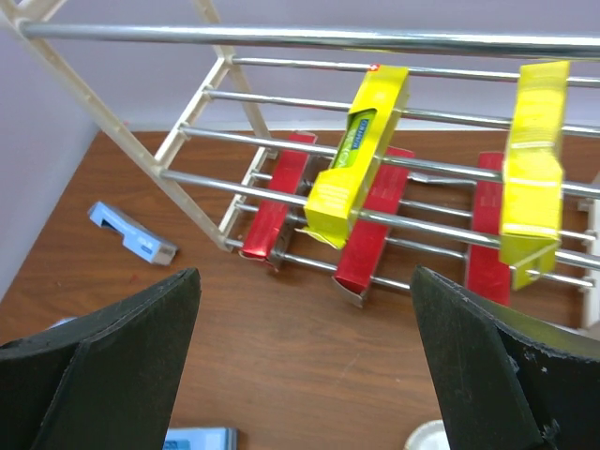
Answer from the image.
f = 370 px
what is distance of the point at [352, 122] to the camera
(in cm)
I'd estimate 31.6 cm.
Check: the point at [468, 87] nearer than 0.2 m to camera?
nope
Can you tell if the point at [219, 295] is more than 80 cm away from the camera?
nope
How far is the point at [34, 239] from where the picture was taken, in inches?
25.7 in, roughly.
